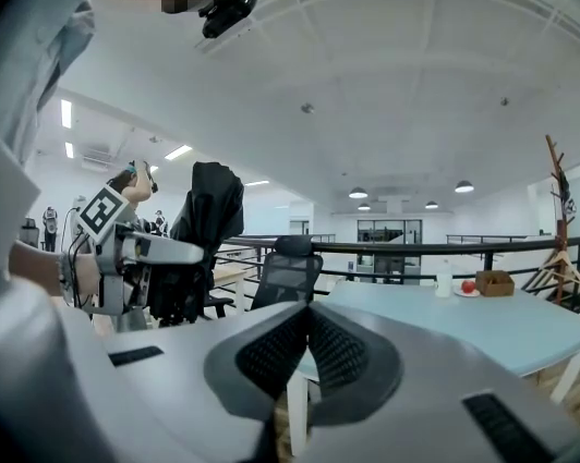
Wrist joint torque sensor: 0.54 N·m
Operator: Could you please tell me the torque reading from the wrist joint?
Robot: 0.54 N·m
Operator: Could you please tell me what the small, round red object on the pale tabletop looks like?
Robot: A red fruit, probably an apple
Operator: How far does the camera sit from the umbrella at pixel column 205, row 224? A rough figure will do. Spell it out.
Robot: twenty centimetres
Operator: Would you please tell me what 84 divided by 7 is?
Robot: 84 divided by 7 is 12.
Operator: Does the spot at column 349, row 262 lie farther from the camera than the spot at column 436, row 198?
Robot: yes
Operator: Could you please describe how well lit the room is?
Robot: Brightly and evenly lit
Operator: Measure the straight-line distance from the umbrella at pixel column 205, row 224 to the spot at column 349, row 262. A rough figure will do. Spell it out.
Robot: eight hundred thirty-three centimetres
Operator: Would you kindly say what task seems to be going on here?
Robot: A gripper on the left seems to be holding or moving a folded black umbrella.
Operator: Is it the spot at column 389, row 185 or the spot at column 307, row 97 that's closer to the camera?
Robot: the spot at column 307, row 97
